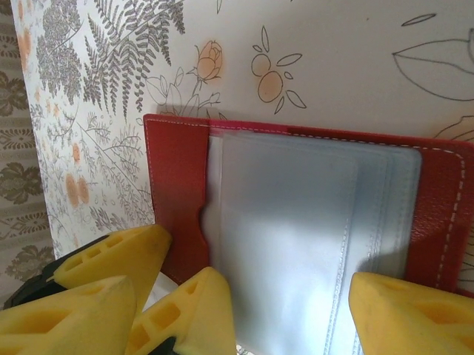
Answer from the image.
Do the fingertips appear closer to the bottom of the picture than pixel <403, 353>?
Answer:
No
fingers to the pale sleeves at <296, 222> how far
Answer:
About 3.1 cm
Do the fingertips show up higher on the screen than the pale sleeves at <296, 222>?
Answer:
No
